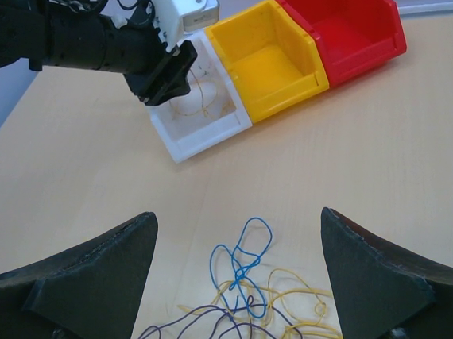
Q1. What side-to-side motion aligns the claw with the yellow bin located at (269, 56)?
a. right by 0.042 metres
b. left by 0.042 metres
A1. a

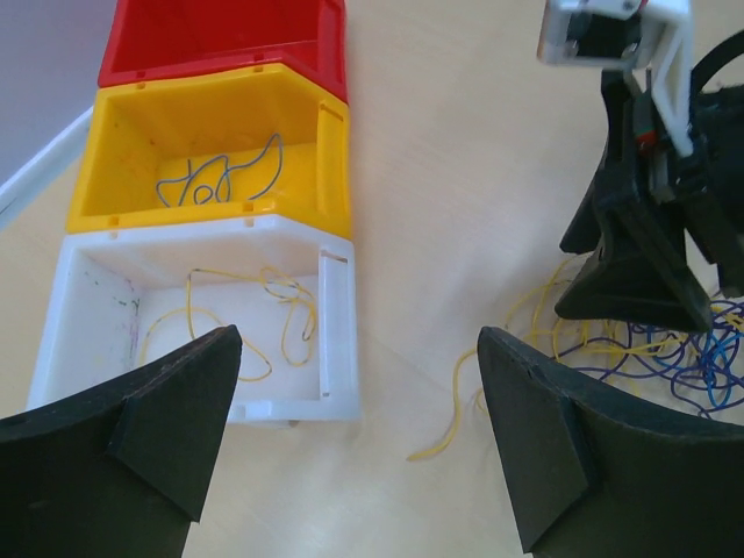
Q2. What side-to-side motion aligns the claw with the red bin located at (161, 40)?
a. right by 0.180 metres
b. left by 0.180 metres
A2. b

